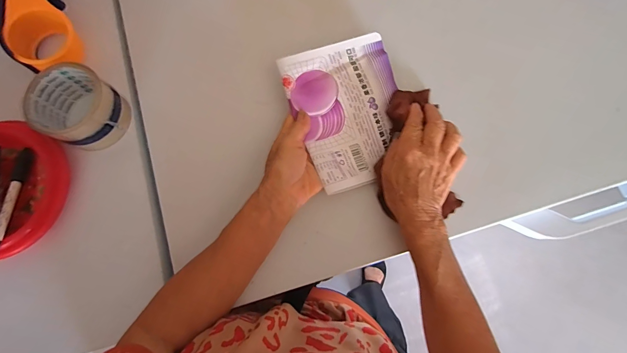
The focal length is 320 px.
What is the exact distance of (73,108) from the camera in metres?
0.424

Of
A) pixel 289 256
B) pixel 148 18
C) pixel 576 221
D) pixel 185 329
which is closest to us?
pixel 185 329

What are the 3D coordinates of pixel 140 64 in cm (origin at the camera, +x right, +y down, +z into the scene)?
(-23.9, -15.5, 44.7)

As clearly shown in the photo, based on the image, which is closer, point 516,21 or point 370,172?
point 370,172

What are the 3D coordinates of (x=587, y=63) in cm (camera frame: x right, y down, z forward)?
(47.6, -19.6, 56.0)

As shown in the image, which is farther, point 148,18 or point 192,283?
point 148,18

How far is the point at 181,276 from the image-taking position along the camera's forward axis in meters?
0.331

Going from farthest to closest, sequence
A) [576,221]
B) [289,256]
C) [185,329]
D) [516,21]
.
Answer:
[516,21] > [576,221] > [289,256] > [185,329]

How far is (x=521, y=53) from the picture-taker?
0.605 m

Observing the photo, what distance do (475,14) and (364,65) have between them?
0.363 metres

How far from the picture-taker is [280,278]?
376mm

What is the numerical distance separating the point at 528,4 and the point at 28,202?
0.829 m

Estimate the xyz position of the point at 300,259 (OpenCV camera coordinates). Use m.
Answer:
(-0.015, 0.098, 0.380)

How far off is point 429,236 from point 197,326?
24.9cm

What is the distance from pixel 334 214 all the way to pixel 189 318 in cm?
18.8

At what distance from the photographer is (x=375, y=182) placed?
384 mm

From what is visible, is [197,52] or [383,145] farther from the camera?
[197,52]

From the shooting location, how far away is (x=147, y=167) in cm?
41.2

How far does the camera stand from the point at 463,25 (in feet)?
2.056

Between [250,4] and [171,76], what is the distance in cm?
15.7

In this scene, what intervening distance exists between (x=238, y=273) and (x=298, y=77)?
0.238 m

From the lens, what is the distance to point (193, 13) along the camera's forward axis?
48.1cm

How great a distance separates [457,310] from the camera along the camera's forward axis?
313mm
